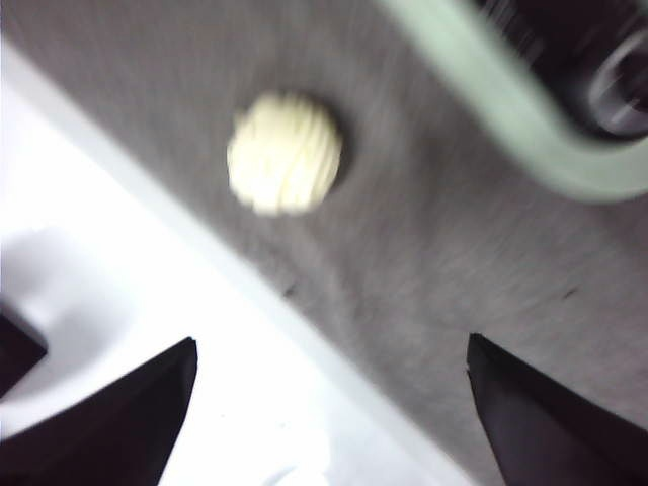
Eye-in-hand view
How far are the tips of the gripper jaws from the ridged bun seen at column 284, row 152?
4.5 in

